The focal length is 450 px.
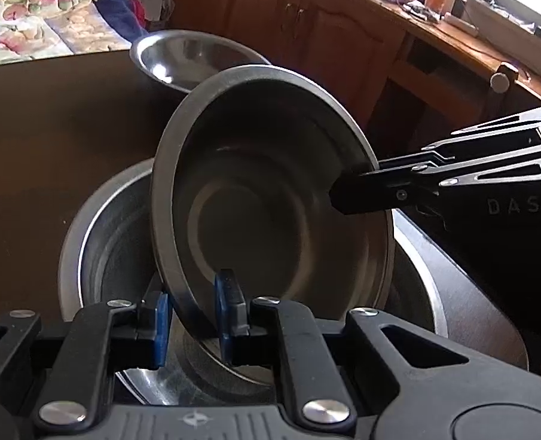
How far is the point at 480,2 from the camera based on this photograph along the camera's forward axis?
1.252 m

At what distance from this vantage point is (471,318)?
0.297 m

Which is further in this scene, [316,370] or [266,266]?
[266,266]

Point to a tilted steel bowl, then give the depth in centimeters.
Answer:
[271,207], 20.7 centimeters

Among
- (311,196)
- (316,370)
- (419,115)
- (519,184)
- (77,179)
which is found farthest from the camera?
(419,115)

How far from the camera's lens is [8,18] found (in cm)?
94.9

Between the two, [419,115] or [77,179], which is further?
[419,115]

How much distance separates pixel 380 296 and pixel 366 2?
4.012 feet

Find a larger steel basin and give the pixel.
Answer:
(104, 243)

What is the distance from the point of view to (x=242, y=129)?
18.8 cm

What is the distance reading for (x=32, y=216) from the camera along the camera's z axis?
0.237 meters

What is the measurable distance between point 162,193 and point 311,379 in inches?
3.29

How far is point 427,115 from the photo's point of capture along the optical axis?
4.857 ft

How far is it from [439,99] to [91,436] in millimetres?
1273

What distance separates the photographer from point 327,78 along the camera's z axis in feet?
4.569

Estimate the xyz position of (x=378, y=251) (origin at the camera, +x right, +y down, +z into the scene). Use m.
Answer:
(0.052, 0.016, 0.206)

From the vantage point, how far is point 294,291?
204 millimetres

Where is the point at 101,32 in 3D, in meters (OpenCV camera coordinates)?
(-0.437, -0.495, 1.034)

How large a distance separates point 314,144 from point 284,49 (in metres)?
1.389
